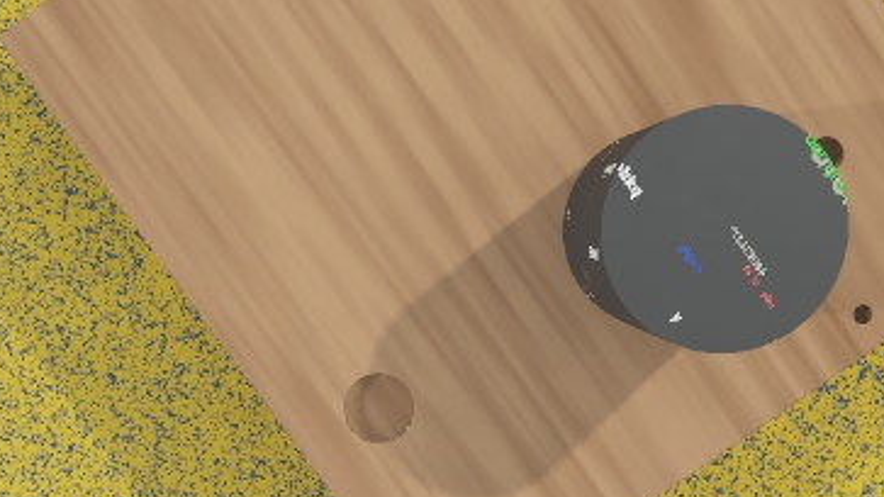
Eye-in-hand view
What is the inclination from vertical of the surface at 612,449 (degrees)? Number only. 90
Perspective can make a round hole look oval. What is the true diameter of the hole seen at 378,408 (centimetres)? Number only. 1.8
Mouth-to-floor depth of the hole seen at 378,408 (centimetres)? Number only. 0.4
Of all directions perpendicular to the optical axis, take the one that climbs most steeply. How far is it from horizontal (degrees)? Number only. 2
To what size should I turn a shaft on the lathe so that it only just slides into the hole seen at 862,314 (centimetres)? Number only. 0.5
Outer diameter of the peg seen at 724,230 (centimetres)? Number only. 4.9
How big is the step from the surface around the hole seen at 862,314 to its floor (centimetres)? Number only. 0.4
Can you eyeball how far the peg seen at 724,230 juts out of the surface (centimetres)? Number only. 6.0
